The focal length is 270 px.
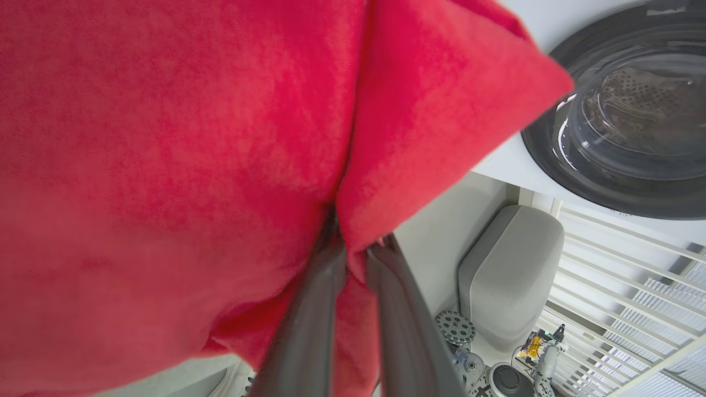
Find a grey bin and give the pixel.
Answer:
(510, 270)

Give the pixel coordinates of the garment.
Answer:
(166, 138)

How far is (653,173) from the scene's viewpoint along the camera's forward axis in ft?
1.420

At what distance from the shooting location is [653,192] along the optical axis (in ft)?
1.415
